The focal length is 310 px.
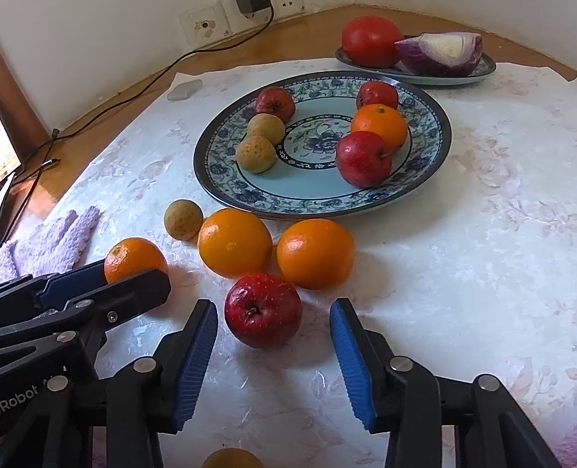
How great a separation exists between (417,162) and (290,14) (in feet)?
1.891

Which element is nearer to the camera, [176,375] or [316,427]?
[176,375]

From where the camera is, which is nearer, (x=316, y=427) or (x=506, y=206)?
(x=316, y=427)

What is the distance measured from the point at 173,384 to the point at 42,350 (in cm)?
4.4

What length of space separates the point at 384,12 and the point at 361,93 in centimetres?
49.1

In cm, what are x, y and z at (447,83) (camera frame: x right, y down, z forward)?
(13.6, -12.6, 21.0)

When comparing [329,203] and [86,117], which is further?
[86,117]

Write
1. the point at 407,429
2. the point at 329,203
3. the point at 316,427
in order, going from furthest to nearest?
1. the point at 329,203
2. the point at 316,427
3. the point at 407,429

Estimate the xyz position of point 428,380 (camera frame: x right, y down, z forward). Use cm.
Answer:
(3.8, 3.9, 6.9)

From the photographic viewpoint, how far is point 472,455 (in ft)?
0.157

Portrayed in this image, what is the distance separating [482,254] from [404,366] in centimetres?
8.8

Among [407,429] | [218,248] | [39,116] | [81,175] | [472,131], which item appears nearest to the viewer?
[407,429]

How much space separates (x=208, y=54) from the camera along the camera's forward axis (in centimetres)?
47.7

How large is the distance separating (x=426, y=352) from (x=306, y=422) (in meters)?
0.056

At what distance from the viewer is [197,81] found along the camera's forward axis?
346 mm

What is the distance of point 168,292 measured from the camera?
141mm

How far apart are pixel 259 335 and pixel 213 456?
2.00 inches

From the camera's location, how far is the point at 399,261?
139 mm

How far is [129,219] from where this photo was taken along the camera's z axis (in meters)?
0.202

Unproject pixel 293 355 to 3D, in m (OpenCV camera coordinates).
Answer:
(0.002, 0.051, 0.122)

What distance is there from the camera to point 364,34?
24.5 cm

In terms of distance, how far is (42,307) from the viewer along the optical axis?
0.395ft

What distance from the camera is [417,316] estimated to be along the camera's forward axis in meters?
0.120
